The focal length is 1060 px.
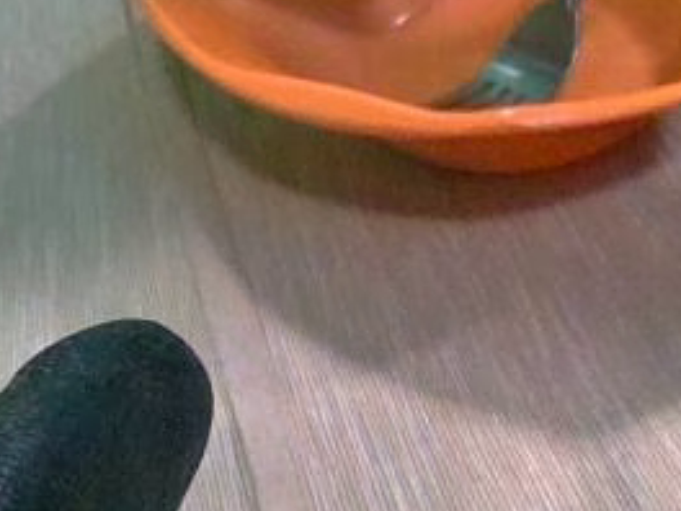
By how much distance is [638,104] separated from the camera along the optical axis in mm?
206

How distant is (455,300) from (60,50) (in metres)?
0.189

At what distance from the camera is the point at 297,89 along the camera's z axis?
8.66 inches

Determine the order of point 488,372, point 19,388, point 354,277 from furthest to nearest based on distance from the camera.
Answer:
point 354,277 > point 488,372 > point 19,388

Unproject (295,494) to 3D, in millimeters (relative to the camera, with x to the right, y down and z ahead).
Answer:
(-9, 51, 224)

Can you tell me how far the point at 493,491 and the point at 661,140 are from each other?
0.383 feet

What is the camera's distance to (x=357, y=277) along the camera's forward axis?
10.49 inches

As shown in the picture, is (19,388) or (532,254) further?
(532,254)

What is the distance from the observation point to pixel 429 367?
24.2 cm

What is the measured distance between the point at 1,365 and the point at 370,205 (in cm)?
10.2

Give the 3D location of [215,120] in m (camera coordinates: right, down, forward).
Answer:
(-0.037, -0.041, 0.325)

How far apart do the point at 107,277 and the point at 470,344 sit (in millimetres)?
102

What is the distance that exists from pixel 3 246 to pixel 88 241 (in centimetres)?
2.5

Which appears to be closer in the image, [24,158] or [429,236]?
[429,236]

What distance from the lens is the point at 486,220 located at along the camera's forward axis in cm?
27.1

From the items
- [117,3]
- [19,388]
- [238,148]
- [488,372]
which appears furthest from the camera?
[117,3]

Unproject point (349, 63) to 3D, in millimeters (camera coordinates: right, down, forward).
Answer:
(3, -59, 326)

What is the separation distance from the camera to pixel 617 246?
0.842 ft

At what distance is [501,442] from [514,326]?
0.032 metres

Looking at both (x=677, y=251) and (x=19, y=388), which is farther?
(x=677, y=251)

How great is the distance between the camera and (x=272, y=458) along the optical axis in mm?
232

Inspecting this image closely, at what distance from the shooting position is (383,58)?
330mm

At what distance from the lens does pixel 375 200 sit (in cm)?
28.5
